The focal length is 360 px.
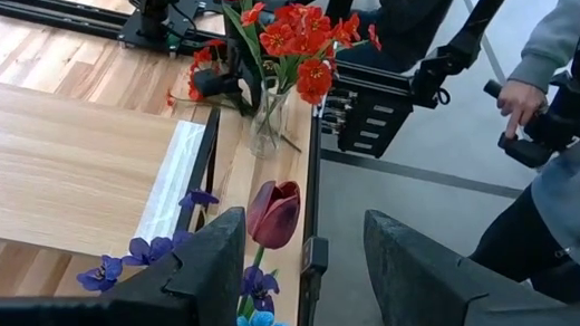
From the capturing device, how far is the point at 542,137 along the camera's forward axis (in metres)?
0.630

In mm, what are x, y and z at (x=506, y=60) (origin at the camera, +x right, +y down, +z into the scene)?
(1619, -763, 2742)

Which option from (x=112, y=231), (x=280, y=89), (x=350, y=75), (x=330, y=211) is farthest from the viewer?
(x=330, y=211)

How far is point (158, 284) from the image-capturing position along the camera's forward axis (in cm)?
6.0

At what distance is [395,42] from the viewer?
5.170ft

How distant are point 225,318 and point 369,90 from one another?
782 mm

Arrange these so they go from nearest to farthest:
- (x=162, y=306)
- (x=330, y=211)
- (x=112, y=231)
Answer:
(x=162, y=306) < (x=112, y=231) < (x=330, y=211)

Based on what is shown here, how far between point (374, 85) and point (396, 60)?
0.895m

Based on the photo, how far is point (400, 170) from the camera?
1908 millimetres

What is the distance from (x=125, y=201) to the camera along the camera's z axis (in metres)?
0.381

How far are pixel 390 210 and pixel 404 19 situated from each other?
0.850 metres

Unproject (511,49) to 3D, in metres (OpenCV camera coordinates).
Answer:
(1.719, -0.881, 2.852)

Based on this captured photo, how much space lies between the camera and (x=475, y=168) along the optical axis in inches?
79.94

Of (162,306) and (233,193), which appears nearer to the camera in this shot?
(162,306)

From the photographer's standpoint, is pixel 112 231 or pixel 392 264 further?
pixel 112 231

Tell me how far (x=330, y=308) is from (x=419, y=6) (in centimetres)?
123.7

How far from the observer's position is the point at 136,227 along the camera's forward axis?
36.7cm

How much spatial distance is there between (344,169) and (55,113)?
1.511 metres

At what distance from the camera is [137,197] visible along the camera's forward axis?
38.8 centimetres

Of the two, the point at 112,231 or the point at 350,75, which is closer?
the point at 112,231

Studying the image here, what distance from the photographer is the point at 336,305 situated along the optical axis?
1404mm

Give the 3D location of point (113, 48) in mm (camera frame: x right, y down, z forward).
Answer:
(-370, -239, 737)

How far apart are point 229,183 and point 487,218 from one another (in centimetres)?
165.8
